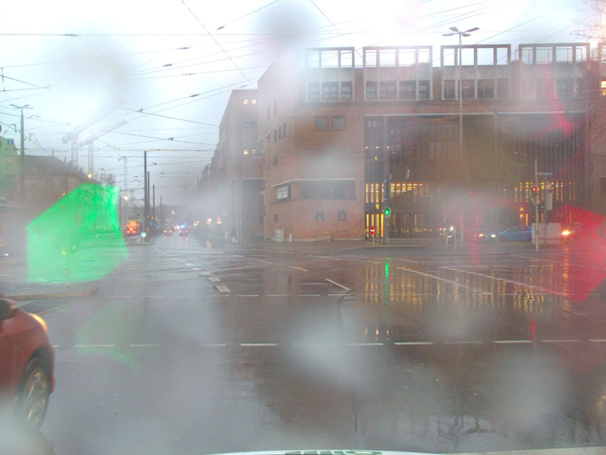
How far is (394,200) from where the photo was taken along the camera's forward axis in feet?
214

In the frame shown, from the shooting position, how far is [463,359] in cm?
4167

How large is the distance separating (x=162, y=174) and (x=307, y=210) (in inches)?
666

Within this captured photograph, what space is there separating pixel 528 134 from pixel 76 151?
59.3m

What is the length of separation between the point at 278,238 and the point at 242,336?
64.4 m

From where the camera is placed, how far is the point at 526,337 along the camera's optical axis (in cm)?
847

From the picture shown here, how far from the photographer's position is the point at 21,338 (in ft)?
13.0

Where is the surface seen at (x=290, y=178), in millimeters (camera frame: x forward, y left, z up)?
(68394, 1385, 5175)

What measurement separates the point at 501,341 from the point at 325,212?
5845 centimetres

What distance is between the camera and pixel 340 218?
66636 millimetres

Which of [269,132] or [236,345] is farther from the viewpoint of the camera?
[269,132]

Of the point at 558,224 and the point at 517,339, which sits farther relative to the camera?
the point at 558,224

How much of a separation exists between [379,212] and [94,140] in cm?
5637

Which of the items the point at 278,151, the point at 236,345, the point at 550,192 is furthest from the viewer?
the point at 278,151

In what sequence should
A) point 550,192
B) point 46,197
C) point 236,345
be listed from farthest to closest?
point 550,192
point 46,197
point 236,345

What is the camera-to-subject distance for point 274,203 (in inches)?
3024

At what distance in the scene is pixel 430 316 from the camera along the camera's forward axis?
139ft

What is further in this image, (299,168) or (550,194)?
(299,168)

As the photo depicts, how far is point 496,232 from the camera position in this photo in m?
43.1

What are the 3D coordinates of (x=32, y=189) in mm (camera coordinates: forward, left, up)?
(10715, 4737, 637)

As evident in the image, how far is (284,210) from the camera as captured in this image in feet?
235

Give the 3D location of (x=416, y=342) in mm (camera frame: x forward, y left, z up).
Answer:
(8222, -1518, -1466)

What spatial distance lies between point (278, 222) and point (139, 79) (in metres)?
63.3
